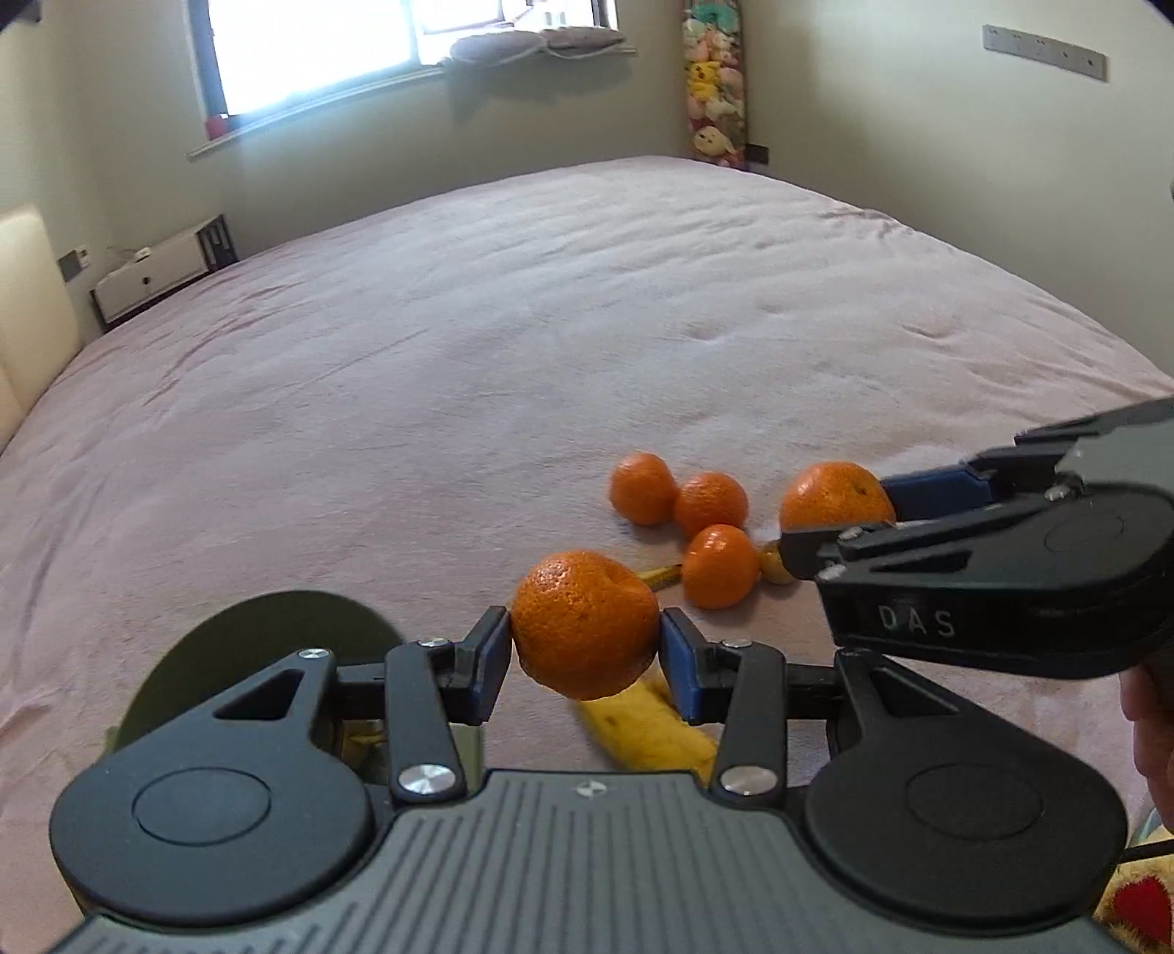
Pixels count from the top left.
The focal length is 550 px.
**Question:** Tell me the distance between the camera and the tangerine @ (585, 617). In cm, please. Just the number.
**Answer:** 14

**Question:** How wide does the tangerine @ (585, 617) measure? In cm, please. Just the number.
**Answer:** 4

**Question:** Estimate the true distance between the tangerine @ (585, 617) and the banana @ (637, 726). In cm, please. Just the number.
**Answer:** 13

